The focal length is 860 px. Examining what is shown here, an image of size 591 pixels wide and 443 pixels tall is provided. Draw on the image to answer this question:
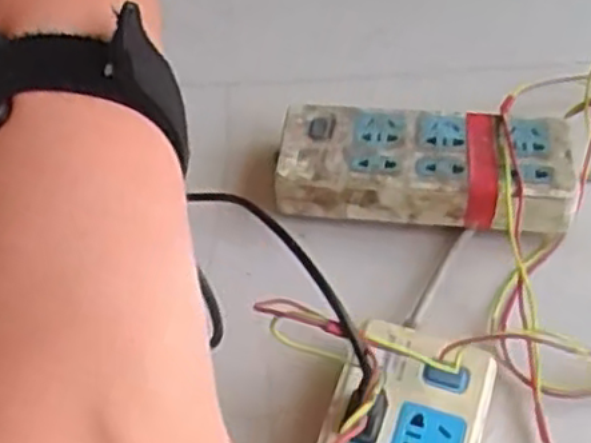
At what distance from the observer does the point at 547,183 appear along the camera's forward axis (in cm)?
51.8

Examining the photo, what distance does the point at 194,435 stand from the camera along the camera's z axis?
0.181 metres

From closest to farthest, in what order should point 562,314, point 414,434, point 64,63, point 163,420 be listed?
point 163,420
point 64,63
point 414,434
point 562,314

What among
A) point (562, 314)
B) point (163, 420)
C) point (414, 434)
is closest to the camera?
point (163, 420)

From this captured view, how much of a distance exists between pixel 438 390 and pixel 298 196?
0.153m

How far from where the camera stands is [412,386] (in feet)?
1.489

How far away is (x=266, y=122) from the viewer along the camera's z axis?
624 millimetres

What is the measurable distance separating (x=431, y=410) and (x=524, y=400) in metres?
0.067

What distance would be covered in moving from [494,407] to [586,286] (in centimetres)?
10.2

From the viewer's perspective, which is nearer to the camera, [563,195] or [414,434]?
[414,434]

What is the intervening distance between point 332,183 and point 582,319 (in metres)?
0.167

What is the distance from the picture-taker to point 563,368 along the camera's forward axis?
18.27 inches

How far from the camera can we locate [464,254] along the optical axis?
538mm

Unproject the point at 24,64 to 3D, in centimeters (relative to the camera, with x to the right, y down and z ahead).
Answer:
(-6.6, -3.8, 20.6)

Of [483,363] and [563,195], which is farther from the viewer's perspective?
[563,195]

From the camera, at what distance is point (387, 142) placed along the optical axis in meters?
0.553

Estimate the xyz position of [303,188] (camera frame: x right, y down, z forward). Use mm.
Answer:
(5, -20, 533)

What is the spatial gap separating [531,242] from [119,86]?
386 mm

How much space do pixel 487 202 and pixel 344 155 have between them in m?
0.093

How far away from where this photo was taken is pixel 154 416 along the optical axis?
0.174 meters

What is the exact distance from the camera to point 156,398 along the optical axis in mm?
176

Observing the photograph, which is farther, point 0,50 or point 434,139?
point 434,139

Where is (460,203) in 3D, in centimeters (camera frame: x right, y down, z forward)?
(10.1, -1.1, 52.3)
